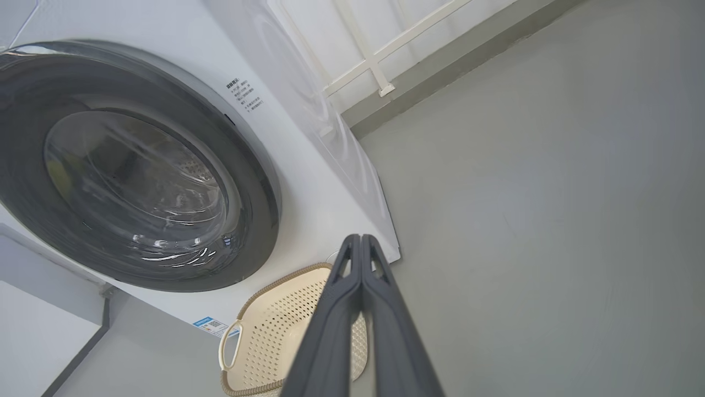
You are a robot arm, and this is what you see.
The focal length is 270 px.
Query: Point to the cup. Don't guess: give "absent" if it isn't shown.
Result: absent
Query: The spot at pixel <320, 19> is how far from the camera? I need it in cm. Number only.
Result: 100.9
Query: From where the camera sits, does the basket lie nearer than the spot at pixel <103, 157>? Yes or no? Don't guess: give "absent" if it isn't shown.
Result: no
